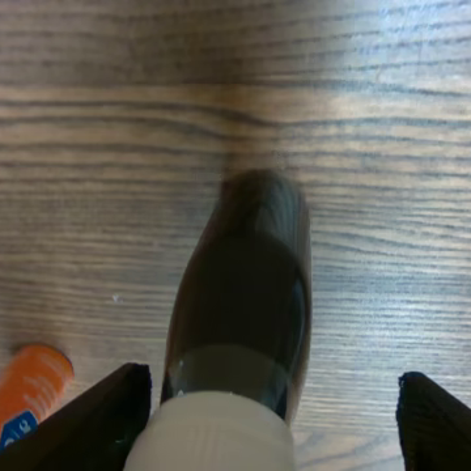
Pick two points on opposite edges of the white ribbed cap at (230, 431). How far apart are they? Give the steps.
Physical size ≈ 2.3 cm
Edges: (144, 431), (289, 431)
Size in the image = 289 − 144 = 145 px
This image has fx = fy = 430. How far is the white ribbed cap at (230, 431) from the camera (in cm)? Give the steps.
Depth = focal length × physical size / size in the image = 430 × 2.3 / 145 = 6.8 cm
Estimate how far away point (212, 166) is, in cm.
14.9
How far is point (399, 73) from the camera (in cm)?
13.2
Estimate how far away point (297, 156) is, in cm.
14.5
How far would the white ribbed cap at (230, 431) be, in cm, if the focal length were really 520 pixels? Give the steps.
Depth = focal length × physical size / size in the image = 520 × 2.3 / 145 = 8.2 cm
